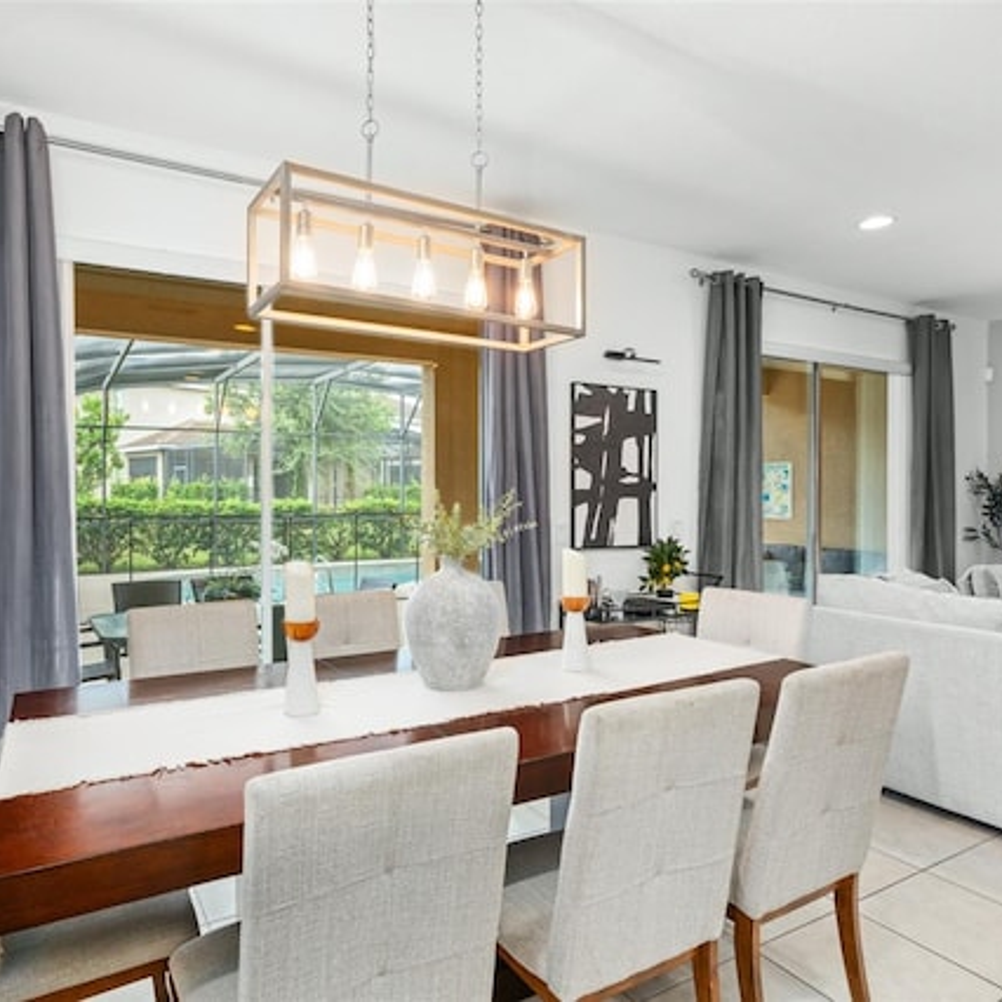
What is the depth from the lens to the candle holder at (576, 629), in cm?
235.7
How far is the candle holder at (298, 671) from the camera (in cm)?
188.4
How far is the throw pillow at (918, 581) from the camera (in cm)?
382.0
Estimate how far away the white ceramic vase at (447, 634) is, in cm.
208.2
